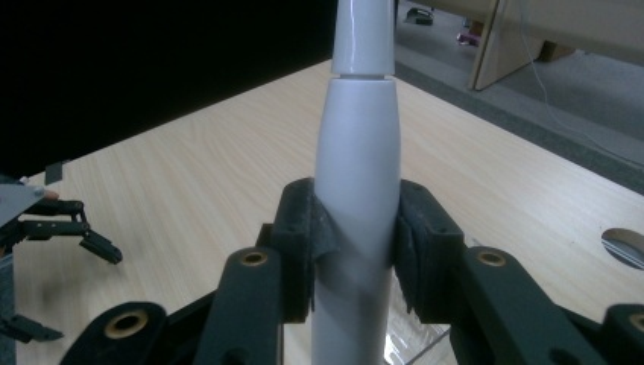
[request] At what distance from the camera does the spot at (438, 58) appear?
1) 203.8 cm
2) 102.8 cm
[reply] 1
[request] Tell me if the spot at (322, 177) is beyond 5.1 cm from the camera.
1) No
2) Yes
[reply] 2
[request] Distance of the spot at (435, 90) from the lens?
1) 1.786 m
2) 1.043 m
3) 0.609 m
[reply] 1
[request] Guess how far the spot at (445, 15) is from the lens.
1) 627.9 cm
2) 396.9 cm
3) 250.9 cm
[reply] 3
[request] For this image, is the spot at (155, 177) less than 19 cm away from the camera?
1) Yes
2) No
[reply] 2
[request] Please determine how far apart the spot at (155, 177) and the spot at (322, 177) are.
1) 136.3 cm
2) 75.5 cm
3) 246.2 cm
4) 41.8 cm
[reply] 4
